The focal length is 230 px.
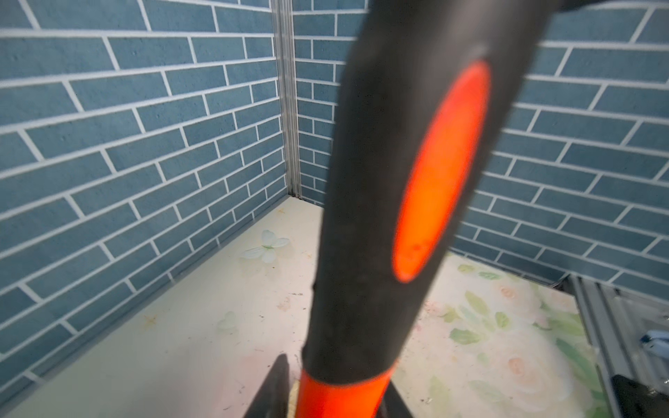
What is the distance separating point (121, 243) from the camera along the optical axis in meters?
0.396

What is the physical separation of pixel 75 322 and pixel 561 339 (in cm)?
80.2

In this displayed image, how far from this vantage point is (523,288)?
48.0cm

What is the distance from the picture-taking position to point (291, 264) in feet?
1.659

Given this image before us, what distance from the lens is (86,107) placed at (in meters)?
0.311

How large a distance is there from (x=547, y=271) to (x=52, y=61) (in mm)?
902

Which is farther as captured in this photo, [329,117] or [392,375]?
[329,117]

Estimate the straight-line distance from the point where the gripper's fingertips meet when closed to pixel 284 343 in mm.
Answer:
318

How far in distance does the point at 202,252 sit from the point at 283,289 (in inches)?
8.47

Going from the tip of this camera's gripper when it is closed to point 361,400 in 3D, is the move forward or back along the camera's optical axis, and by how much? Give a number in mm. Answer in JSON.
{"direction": "back", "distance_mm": 44}

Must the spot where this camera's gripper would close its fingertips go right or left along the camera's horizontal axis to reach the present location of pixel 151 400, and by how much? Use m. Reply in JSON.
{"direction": "left", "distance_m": 0.237}

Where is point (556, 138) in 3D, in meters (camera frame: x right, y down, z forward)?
(0.400, -0.139, 0.407)

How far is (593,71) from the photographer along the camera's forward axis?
1.147ft

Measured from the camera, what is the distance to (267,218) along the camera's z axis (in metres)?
0.634

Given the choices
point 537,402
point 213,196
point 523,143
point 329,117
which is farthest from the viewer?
point 329,117

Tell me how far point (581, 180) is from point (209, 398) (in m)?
0.690

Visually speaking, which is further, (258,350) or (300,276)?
(300,276)

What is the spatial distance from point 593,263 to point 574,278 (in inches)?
1.79

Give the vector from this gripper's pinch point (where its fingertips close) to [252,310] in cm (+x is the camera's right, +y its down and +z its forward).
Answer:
(-13.4, 9.5, 32.6)

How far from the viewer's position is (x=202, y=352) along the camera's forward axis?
1.190 feet

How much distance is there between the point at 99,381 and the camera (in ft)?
1.076

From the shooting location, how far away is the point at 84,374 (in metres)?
0.334

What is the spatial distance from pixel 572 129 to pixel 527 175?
3.55 inches

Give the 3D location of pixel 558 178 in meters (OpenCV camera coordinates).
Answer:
(0.429, -0.080, 0.434)

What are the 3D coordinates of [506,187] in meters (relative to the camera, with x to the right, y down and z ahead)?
(0.372, -0.070, 0.483)

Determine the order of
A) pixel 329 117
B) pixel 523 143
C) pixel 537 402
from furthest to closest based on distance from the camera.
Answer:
pixel 329 117 → pixel 523 143 → pixel 537 402

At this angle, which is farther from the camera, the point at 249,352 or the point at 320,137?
the point at 320,137
